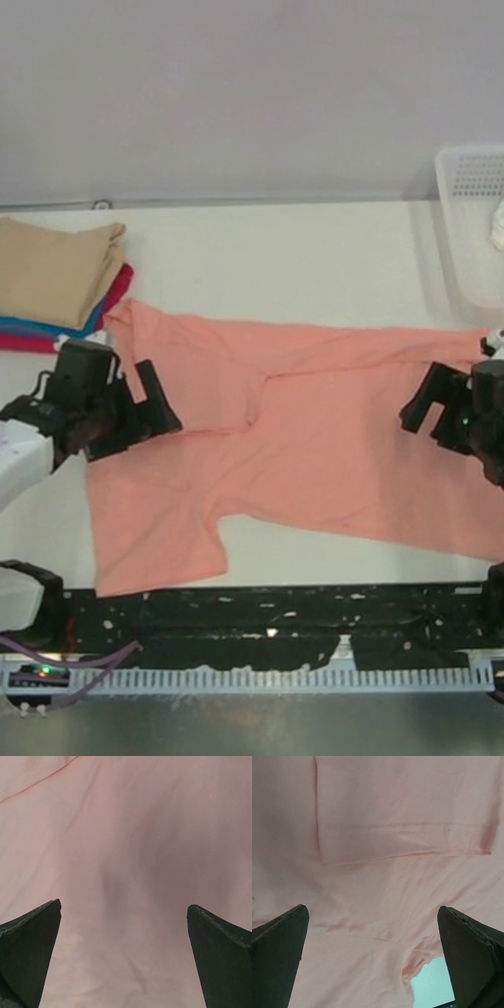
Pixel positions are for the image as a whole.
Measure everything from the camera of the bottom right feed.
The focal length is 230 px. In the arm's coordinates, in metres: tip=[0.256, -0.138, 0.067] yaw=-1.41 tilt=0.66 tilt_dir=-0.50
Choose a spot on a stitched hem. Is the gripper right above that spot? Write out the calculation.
Stitched hem: at (400, 834)
Going straight down, the gripper lands at: (348, 882)
Offset right in the picture ≈ 0.049 m
Offset up in the picture ≈ 0.038 m
Picture right, in the arm's axes = (cos(yaw), sin(yaw)) = (cos(-1.41), sin(-1.41)) = (0.160, -0.987)
Picture up, in the arm's axes = (-sin(yaw), cos(yaw)) = (0.987, 0.160)
Move = offset right × picture right + offset up × picture up = 0.049 × (0.160, -0.987) + 0.038 × (0.987, 0.160) = (0.045, -0.042) m
Goal = tip + move = (0.256, -0.138) + (0.045, -0.042) = (0.301, -0.180) m
Distance to move = √(0.045² + (-0.042)²) = 0.062 m
Lined up (within 0.02 m)? 0.062 ≥ 0.02, so no
